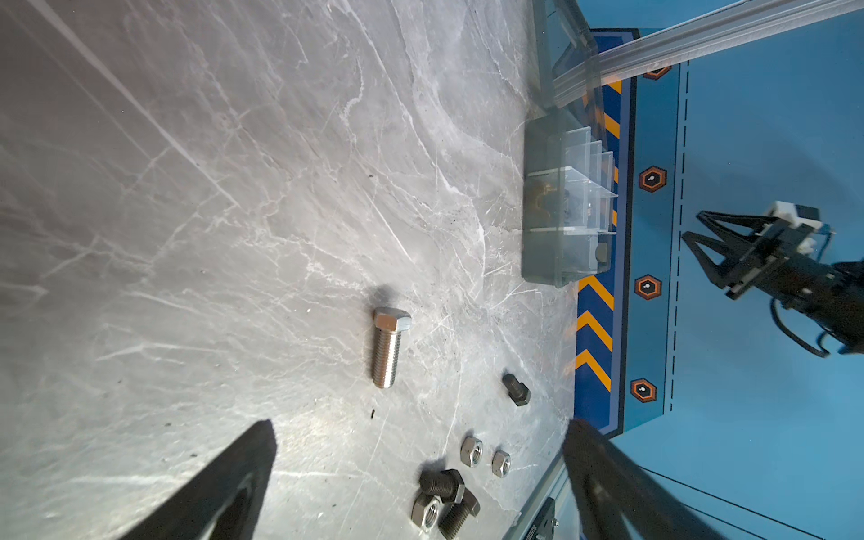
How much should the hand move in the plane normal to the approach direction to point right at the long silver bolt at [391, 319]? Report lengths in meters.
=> left by 0.018 m, then down by 0.033 m
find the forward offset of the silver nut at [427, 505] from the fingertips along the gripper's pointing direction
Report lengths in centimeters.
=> 8.2 cm
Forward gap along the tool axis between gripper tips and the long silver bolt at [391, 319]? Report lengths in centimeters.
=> 10.3 cm
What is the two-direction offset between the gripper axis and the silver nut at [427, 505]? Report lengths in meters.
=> right by 0.007 m, then down by 0.196 m
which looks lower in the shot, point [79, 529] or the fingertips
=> point [79, 529]
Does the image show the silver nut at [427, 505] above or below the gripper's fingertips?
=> below
